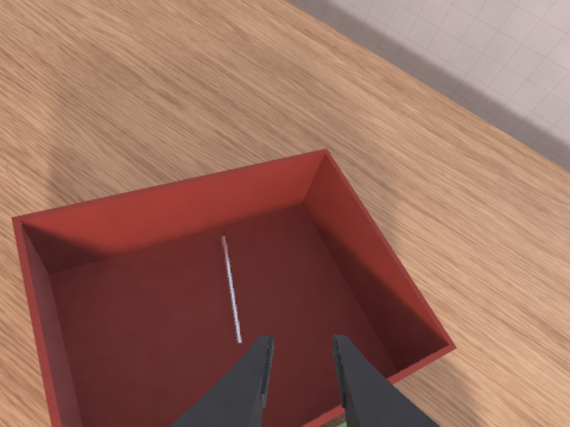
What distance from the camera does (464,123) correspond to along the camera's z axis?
46.1 cm

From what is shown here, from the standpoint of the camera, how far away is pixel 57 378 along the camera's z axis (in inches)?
7.34

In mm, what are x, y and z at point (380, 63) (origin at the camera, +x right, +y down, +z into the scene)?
(114, -180, 489)

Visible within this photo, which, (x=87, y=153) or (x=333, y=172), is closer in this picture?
(x=333, y=172)

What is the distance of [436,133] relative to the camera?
0.439 m

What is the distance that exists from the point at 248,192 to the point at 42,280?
0.134 metres

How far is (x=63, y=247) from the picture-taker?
24.3cm

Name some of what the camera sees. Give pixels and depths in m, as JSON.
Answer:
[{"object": "bin", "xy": [172, 303], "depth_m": 0.268}]

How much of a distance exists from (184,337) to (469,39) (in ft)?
1.753

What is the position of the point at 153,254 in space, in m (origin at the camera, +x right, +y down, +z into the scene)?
(-0.091, 0.028, 0.283)

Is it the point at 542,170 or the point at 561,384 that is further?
the point at 542,170

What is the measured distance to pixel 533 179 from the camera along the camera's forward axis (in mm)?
434

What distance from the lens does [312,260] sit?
310 mm

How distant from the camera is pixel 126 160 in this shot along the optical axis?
0.325 meters

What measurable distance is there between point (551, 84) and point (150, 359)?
0.577 metres

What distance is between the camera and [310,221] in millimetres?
330

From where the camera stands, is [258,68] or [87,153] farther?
[258,68]

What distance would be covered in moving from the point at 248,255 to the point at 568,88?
19.35 inches
